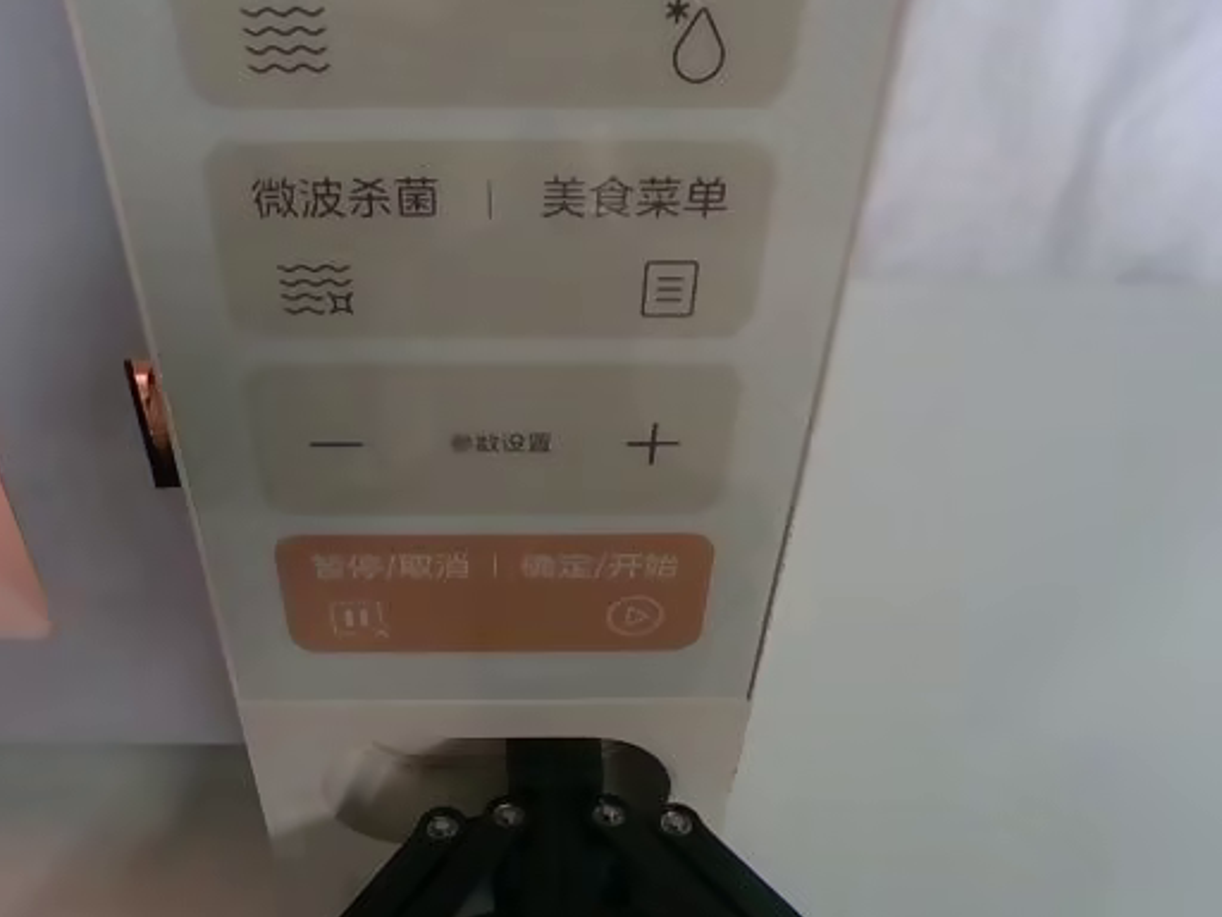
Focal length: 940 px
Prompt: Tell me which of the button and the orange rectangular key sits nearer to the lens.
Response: Closer: the orange rectangular key

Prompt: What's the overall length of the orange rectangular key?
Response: I'd put the orange rectangular key at 0.059 metres.

